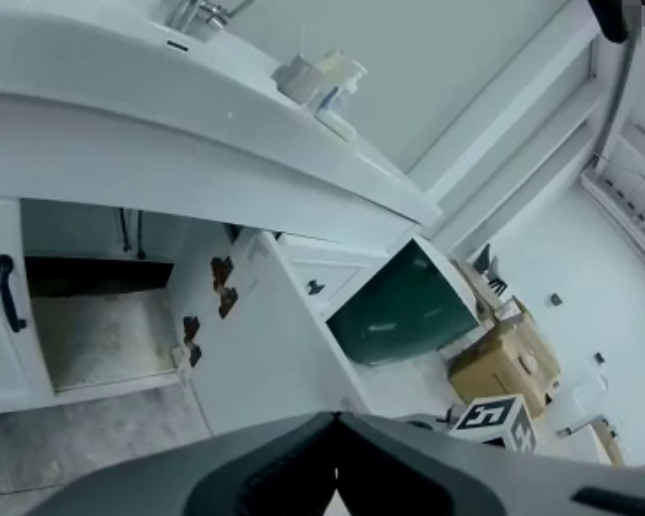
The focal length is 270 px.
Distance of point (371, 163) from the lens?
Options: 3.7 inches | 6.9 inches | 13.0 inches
13.0 inches
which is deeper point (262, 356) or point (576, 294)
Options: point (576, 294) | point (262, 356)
point (576, 294)
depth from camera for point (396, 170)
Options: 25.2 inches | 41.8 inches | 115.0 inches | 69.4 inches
25.2 inches
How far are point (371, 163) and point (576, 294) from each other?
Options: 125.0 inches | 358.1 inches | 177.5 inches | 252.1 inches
177.5 inches
